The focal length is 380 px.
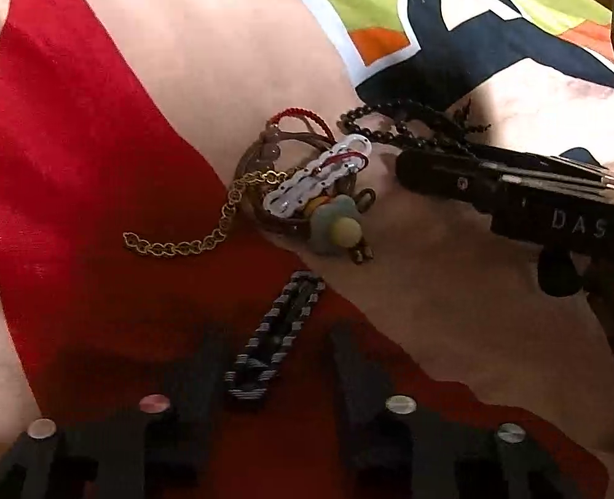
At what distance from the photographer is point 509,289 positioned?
0.467 ft

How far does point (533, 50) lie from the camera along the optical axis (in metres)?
0.266

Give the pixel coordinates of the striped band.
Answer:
(272,338)

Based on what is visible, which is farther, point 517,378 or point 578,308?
point 578,308

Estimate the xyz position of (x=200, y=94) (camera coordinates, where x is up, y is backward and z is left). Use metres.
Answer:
(0.069, -0.153, 0.046)

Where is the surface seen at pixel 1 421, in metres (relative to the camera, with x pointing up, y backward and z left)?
(-0.050, -0.071, 0.084)

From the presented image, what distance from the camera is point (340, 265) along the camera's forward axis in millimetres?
148

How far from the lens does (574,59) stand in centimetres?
29.5

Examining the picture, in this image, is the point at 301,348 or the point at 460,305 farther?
the point at 460,305

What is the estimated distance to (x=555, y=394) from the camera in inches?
4.30

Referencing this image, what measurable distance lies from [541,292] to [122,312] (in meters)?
0.165

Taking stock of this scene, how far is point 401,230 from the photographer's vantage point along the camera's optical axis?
0.527 ft

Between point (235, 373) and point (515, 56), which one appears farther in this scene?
point (515, 56)

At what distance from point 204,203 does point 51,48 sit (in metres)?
0.097

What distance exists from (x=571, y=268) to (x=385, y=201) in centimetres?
9.4

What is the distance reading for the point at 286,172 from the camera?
0.526ft

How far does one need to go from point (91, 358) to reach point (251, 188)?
0.301 feet

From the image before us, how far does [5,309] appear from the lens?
3.37 inches
